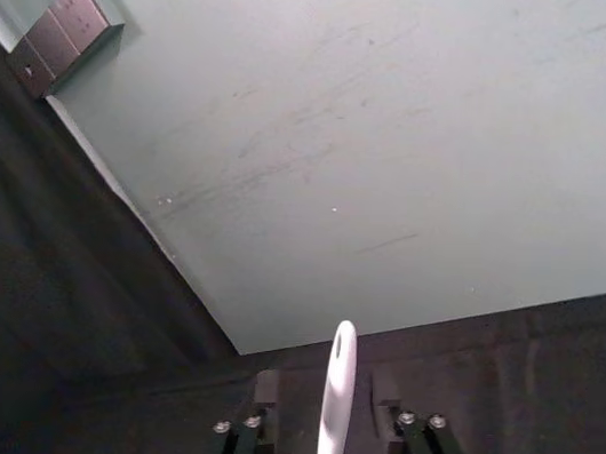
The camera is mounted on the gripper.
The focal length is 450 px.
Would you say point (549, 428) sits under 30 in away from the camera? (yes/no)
Yes

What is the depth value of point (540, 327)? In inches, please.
14.3 in

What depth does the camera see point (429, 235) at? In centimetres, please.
73.6 cm

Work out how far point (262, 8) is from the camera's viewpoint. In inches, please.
25.3 in

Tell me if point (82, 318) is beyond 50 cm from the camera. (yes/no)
Yes

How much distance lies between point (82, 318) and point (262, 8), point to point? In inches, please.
26.9 in

